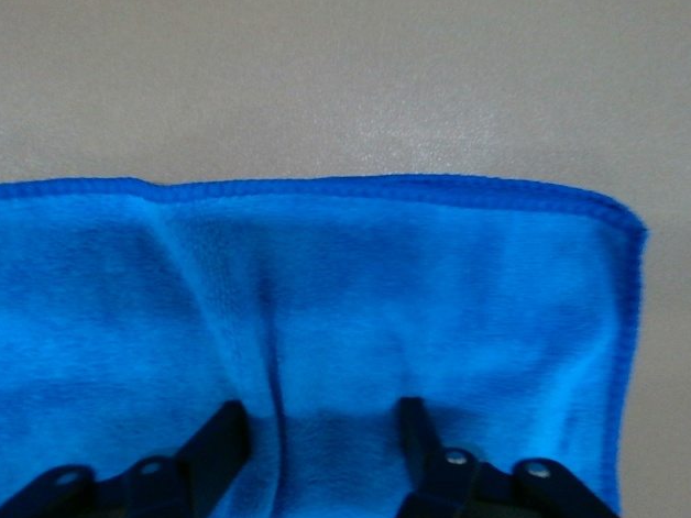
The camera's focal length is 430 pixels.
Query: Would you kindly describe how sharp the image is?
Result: The image is rather soft and slightly blurry, with some visible grain.
Query: Is pixel x=501, y=405 out past 2.6 inches from the camera?
Result: Yes
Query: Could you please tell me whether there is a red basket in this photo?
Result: No, there is no red basket in view.
Query: How far does the camera sit from pixel x=412, y=280?
Result: Approx. 5.4 inches
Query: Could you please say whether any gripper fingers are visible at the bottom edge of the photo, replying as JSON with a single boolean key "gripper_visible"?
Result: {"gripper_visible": true}
Query: Is pixel x=643, y=259 at less than 9 inches from the camera?
Result: Yes
Query: Can you tell how far the towel near x=358, y=291 is from the camera?
Result: Approx. 5.4 inches
